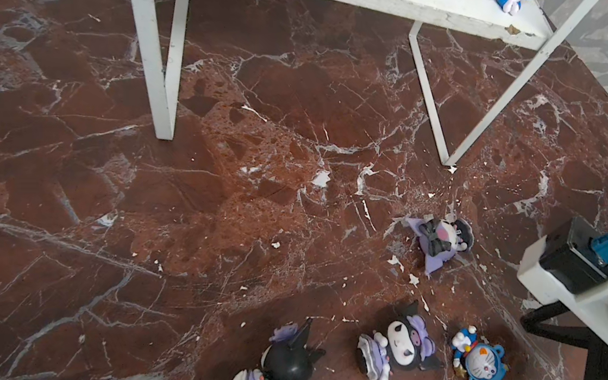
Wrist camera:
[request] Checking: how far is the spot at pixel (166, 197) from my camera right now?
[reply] Roughly 0.319 metres
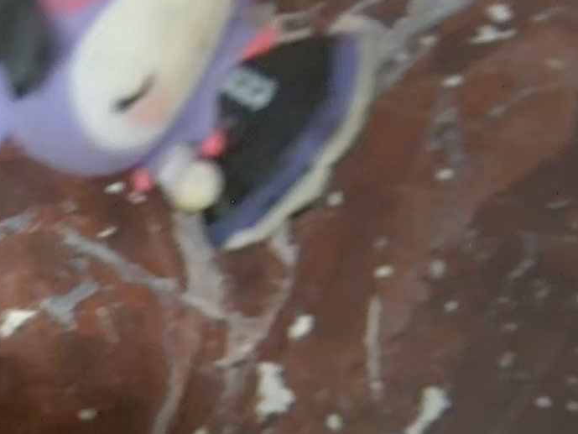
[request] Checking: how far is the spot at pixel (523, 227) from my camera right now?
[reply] Roughly 0.120 metres
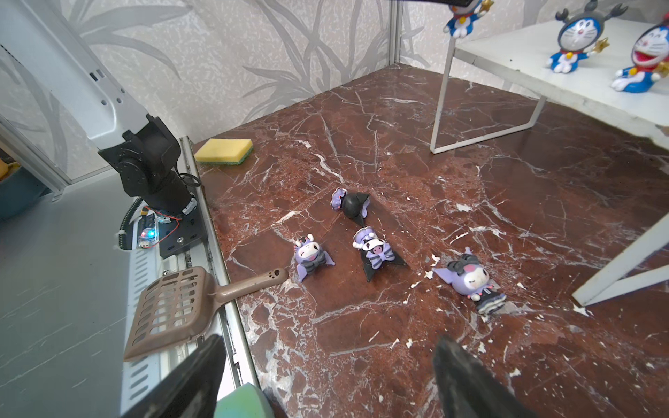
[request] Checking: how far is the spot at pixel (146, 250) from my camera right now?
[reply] Roughly 0.384 metres
